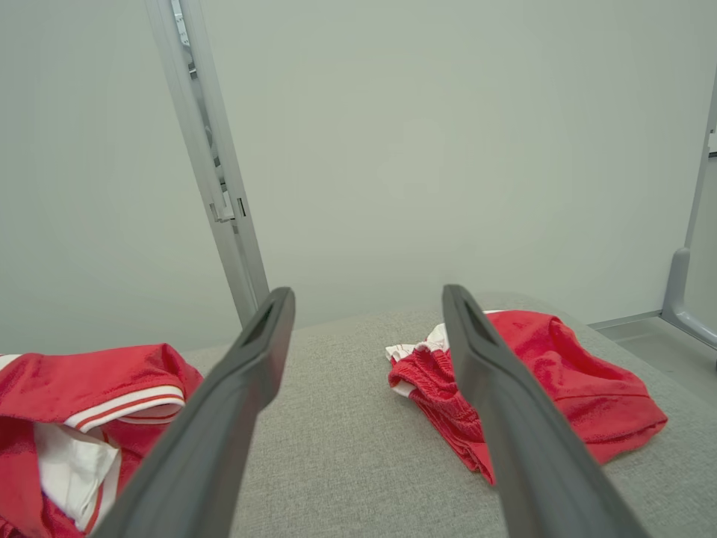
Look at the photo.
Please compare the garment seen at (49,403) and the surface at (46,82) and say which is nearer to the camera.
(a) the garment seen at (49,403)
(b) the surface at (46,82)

a

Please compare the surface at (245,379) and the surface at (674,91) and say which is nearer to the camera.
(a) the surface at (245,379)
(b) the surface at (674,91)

a

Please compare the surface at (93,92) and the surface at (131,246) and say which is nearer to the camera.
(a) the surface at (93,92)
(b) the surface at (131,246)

a

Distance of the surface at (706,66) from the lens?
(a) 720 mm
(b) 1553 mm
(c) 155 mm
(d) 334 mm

a

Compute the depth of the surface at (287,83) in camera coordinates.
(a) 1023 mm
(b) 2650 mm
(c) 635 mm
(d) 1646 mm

c

